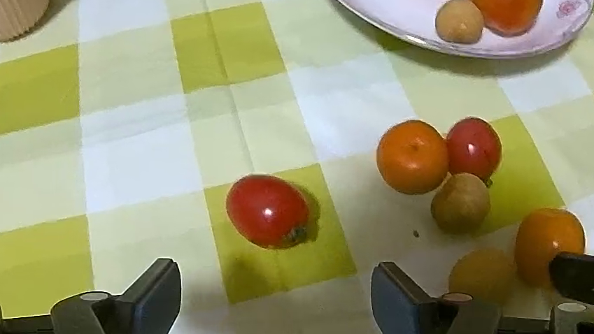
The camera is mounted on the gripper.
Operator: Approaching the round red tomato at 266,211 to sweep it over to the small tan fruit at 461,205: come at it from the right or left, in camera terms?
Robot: left
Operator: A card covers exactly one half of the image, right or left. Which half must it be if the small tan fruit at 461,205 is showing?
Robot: left
